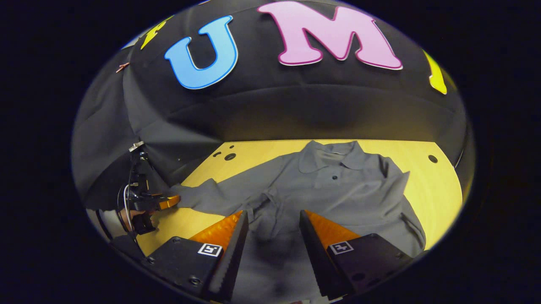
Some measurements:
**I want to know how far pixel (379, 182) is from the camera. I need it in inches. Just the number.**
10.5

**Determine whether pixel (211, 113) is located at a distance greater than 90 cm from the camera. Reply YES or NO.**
NO

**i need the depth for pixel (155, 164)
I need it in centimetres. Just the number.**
52.5

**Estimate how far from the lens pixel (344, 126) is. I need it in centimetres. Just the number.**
41.8

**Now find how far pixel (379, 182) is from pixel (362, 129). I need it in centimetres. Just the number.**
24.0

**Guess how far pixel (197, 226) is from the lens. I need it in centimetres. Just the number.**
29.3

